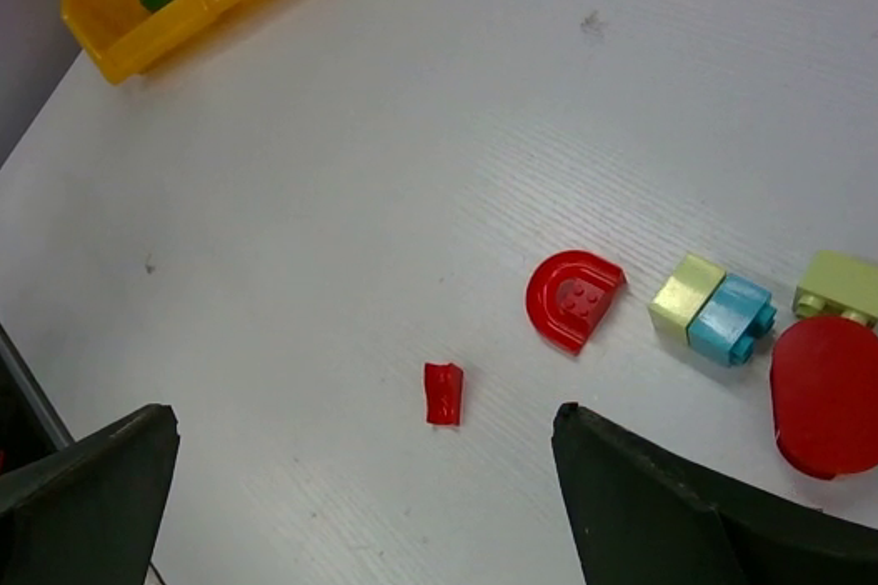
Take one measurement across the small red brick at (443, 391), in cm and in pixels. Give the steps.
True size ≈ 3.3 cm
Edge pixels: (443, 364), (443, 425)
Apparent size = 425 - 364 = 61 px
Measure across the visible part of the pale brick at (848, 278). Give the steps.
True size ≈ 2.5 cm
Edge pixels: (843, 317), (851, 256)
Apparent size = √((851 - 843)² + (317 - 256)²) = 62 px
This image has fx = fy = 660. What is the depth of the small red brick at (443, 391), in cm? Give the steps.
Depth = focal length · true size / apparent size = 660 · 3.3 / 61 = 35.7 cm
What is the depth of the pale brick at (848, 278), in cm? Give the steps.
Depth = focal length · true size / apparent size = 660 · 2.5 / 62 = 26.6 cm
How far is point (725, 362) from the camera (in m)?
0.295
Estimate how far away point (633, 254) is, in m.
0.339
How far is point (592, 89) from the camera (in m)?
0.378
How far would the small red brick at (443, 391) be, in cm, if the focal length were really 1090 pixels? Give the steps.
Depth = focal length · true size / apparent size = 1090 · 3.3 / 61 = 59.0 cm
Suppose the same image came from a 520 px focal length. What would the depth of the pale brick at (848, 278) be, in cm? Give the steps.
Depth = focal length · true size / apparent size = 520 · 2.5 / 62 = 21.0 cm
